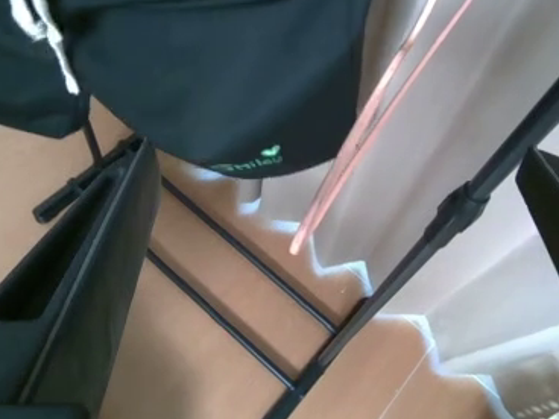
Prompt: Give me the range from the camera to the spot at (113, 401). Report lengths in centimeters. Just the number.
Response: 107.4

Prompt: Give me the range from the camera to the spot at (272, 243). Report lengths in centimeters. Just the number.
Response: 127.7

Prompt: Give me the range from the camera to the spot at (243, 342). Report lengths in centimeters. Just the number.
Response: 115.1

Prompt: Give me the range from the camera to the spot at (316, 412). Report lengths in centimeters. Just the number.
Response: 110.0

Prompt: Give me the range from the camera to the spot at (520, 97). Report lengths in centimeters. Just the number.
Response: 53.2

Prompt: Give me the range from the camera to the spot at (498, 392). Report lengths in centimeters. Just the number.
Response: 110.3

